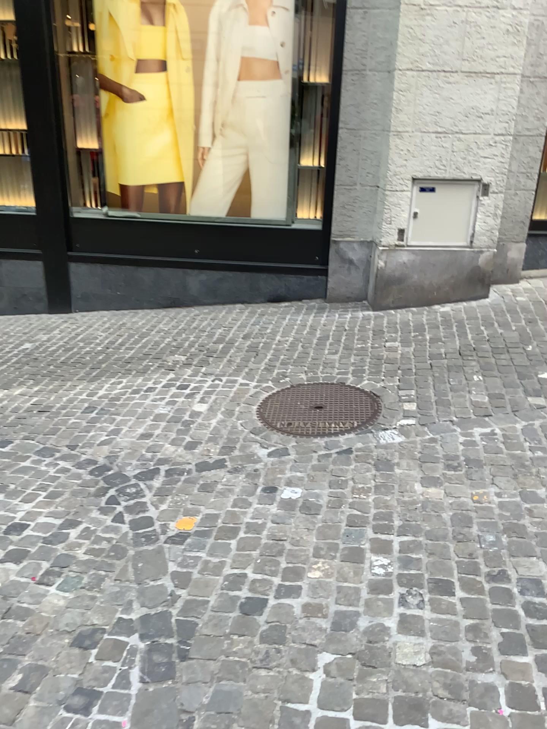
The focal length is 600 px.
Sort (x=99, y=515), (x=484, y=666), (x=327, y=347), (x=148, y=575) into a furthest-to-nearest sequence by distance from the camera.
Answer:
(x=327, y=347) → (x=99, y=515) → (x=148, y=575) → (x=484, y=666)

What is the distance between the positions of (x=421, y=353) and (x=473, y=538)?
6.49 feet

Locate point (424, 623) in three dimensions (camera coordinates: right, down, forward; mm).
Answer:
(475, 834, 1885)

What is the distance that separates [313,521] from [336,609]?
0.52 metres

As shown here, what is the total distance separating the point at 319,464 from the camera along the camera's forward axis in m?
2.91

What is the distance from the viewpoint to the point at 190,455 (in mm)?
3084

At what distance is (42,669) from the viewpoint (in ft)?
5.96

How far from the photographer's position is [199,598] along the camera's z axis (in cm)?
209

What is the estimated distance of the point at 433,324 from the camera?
4547 millimetres

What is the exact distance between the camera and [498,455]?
2.84 meters

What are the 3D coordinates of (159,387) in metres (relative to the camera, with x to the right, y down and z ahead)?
(-0.74, 0.20, 3.95)

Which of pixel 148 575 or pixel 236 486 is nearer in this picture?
pixel 148 575

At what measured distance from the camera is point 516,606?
192cm

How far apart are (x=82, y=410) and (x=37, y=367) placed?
98 cm

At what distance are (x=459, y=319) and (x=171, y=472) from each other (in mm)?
2654

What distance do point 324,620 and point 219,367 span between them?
2.45m

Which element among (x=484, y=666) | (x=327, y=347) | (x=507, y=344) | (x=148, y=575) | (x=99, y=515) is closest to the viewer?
(x=484, y=666)

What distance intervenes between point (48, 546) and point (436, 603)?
149 centimetres

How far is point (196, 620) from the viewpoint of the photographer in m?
1.99

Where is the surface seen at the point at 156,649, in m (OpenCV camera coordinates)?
(-0.36, 0.91, 1.88)

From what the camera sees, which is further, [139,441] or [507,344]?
[507,344]

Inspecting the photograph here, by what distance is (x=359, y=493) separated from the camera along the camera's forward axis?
2645 millimetres
